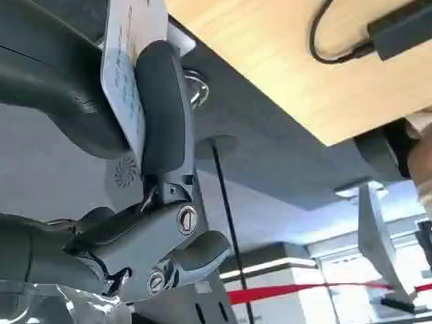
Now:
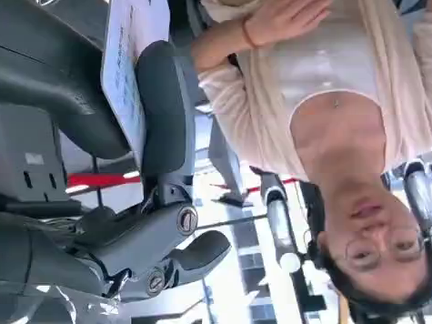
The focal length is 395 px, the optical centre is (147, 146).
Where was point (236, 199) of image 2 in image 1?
[404, 302]
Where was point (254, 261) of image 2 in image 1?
out of view
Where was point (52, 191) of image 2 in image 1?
out of view
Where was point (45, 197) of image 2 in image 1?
out of view
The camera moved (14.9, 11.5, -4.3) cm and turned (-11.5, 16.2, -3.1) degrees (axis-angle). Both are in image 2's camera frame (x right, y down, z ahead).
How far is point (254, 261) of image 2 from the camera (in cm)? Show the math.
Match in image 1: out of view, so can't triangulate
Depth by eye ≈ 557.4 cm
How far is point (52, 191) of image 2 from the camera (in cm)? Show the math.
Match in image 1: out of view, so can't triangulate
Depth by eye ≈ 111.1 cm
